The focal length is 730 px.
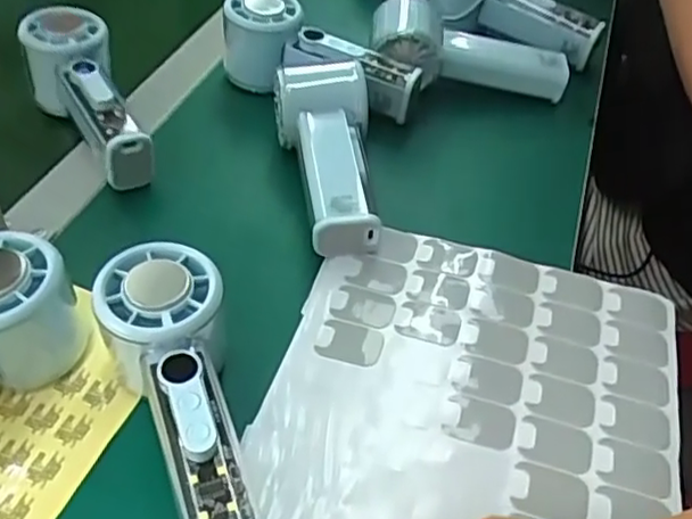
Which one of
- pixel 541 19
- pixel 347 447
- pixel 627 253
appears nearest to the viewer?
pixel 347 447

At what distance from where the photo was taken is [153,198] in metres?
0.476

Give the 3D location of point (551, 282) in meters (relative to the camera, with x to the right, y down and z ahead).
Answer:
(0.119, 0.014, 0.420)

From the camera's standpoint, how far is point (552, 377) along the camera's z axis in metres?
0.375

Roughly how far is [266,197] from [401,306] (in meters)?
0.150

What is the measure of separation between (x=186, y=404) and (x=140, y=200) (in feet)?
0.670

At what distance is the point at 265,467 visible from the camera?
0.330 metres

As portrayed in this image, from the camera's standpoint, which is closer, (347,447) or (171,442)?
(171,442)

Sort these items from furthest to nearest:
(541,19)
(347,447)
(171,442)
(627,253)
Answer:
(627,253) → (541,19) → (347,447) → (171,442)

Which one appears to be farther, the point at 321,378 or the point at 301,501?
the point at 321,378

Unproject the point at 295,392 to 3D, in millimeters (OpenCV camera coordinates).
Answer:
(-25, 66, 361)

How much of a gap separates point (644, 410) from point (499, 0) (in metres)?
0.378

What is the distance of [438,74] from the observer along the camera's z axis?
0.542 metres

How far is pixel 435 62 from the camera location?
534 millimetres

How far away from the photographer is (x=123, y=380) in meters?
0.362

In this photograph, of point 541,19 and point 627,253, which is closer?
point 541,19

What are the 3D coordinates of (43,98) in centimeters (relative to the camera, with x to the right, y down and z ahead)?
(-21.4, -11.4, 51.3)

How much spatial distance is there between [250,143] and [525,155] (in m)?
0.220

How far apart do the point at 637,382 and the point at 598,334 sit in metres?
0.035

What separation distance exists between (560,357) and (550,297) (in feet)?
0.134

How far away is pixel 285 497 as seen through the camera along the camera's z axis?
1.054 feet

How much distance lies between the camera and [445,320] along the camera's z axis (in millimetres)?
396

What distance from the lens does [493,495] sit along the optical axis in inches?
12.78
